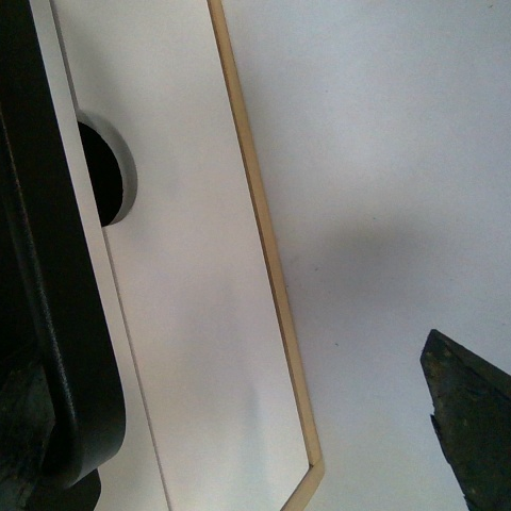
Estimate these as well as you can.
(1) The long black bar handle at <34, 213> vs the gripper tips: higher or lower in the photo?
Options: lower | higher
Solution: higher
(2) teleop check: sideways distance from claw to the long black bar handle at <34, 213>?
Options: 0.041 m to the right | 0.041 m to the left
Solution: 0.041 m to the left
